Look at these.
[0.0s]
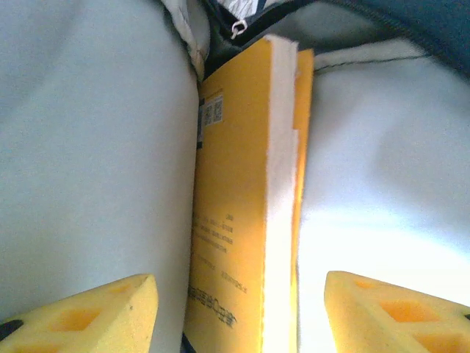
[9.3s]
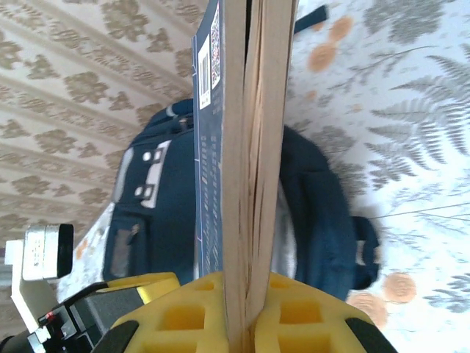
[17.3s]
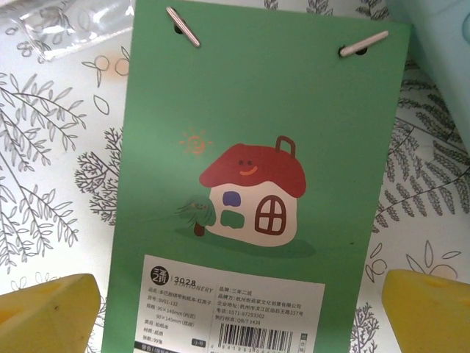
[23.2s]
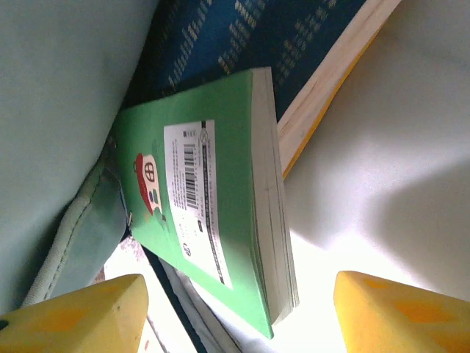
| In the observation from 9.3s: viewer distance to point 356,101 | 331 mm |
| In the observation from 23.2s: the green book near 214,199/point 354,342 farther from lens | the green book near 214,199 |
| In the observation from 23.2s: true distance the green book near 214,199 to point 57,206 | 90 mm |
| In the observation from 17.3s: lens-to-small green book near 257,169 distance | 96 mm |
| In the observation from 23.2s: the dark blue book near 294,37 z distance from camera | 86 mm |
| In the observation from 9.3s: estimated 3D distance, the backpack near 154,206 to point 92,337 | 228 mm |
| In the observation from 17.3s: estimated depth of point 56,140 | 118 mm |
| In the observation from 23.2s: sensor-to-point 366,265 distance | 110 mm |
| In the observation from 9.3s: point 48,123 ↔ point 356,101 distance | 530 mm |
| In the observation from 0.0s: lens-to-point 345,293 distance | 78 mm |
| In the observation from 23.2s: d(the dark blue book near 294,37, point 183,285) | 186 mm |
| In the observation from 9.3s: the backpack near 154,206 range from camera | 413 mm |
